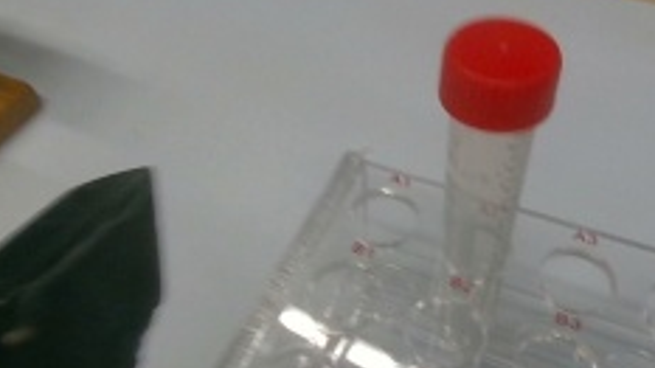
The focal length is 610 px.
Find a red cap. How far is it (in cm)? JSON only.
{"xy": [501, 60], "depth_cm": 10.5}
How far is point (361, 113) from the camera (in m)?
0.281
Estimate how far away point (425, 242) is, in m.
0.149
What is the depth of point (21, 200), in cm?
25.1
